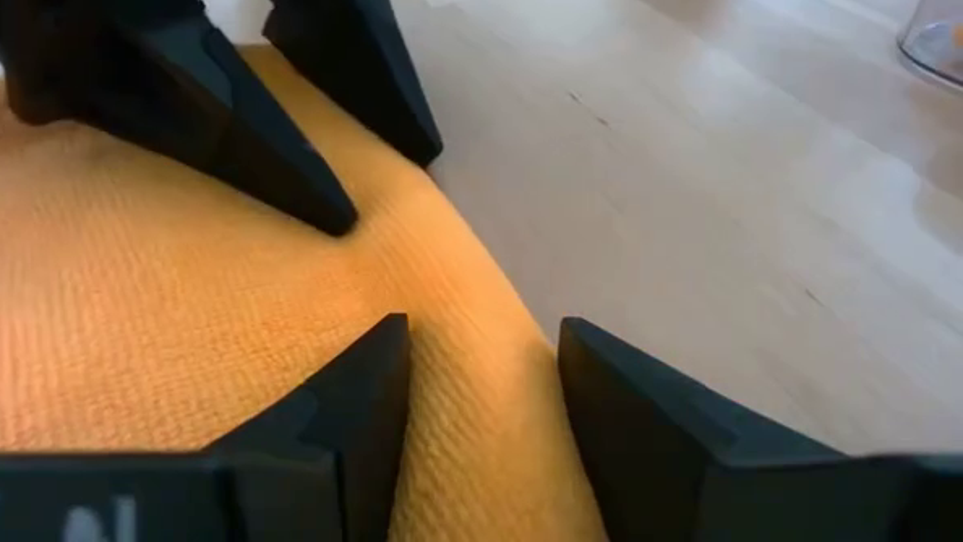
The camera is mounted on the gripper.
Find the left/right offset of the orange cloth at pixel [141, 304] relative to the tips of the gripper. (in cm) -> 8.1 centimeters to the left.
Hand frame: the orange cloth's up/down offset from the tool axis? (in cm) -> 0.2 centimeters up.
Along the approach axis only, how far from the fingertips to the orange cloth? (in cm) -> 1.2 centimeters.
